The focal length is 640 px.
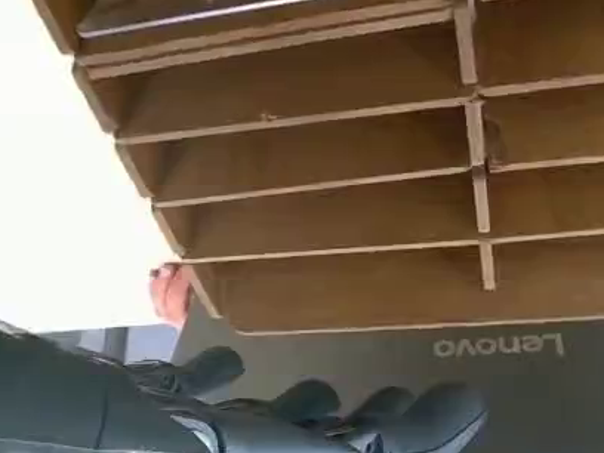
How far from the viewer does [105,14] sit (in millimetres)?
129

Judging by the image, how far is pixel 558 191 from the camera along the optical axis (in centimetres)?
19.6

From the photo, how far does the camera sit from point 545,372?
0.947 ft

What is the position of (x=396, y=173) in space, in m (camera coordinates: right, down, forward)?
(0.027, -0.015, 0.186)

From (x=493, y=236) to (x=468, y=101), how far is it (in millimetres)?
49

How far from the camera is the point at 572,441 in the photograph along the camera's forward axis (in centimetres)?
26.6

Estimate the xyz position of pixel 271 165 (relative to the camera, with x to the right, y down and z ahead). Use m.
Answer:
(-0.009, -0.019, 0.199)

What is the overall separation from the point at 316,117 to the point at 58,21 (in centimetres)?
7.1

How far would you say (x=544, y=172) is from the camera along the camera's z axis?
0.655 ft

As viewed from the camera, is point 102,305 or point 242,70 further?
point 102,305

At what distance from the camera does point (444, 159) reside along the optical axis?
18.4 centimetres

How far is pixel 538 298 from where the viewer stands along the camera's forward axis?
0.209m

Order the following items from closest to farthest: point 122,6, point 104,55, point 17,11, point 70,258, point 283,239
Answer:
1. point 122,6
2. point 104,55
3. point 283,239
4. point 17,11
5. point 70,258

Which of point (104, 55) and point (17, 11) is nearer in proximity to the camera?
point (104, 55)

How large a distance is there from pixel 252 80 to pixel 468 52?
6.2 centimetres

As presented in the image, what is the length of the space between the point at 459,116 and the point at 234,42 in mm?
70

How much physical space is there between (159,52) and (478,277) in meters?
0.126

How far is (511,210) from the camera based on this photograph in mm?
197

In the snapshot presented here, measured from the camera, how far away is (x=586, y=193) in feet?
0.633

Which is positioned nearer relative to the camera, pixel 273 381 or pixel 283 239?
pixel 283 239

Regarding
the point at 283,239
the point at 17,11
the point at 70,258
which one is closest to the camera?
the point at 283,239

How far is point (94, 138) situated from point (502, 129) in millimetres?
269

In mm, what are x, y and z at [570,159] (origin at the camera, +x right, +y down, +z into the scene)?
(73, -18, 173)
